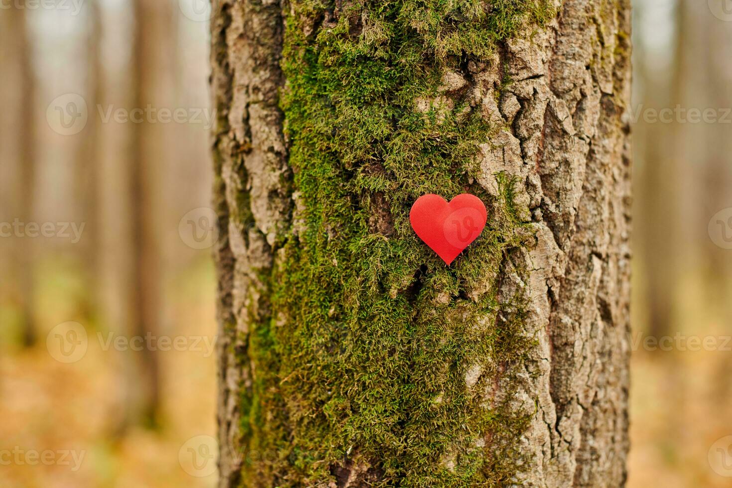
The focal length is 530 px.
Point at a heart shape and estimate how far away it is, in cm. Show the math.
Position in the image: (448, 223)
Endpoints: (411, 224), (485, 221)
Size in pixels = sqrt((485 - 411)^2 + (224 - 221)^2) = 74 px
True size: about 5.4 cm
Distance = focal length * true size / size in pixels = 530 * 5.4 / 74 = 38.7 cm
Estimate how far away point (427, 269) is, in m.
0.40
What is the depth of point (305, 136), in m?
0.42
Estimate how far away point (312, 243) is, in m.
0.42
